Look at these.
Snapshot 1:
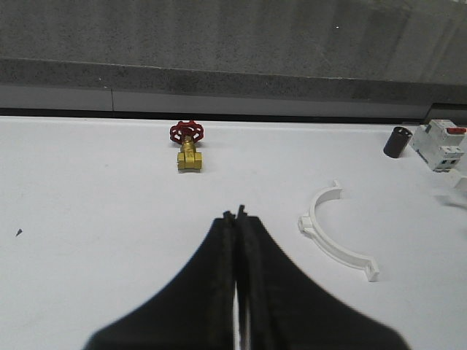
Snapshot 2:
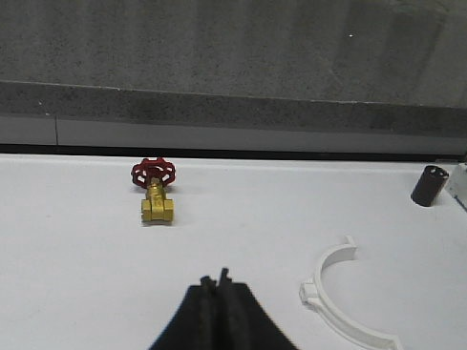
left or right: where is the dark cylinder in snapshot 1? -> Right.
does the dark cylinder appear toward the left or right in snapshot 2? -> Right.
